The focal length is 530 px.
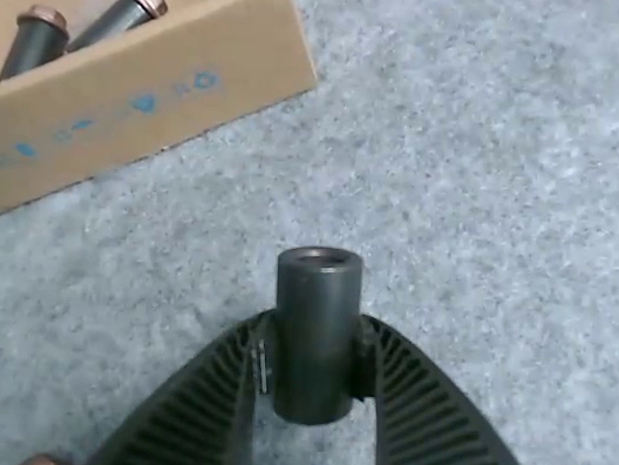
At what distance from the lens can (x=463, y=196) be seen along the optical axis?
0.560 ft

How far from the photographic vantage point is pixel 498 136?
0.176 m

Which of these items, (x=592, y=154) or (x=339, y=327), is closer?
(x=339, y=327)

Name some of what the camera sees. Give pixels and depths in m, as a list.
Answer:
- dark sleeve (315, 321): 0.115 m

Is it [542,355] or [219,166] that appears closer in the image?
[542,355]

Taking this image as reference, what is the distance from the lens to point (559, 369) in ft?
0.477

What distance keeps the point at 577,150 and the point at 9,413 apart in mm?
203

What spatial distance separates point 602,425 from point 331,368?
8.0cm

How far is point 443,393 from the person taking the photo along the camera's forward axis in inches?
3.80

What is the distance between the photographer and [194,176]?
201 millimetres

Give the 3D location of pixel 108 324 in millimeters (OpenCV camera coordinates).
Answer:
(-67, 31, 183)

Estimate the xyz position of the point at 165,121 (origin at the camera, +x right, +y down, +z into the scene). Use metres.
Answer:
(-0.052, -0.040, 0.197)

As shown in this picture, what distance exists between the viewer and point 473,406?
0.092m

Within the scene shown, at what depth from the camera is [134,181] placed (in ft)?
0.679

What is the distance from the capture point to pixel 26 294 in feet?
0.644

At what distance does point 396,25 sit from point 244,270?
0.114 meters

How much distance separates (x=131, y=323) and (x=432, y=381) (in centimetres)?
11.5

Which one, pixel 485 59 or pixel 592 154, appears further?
pixel 485 59
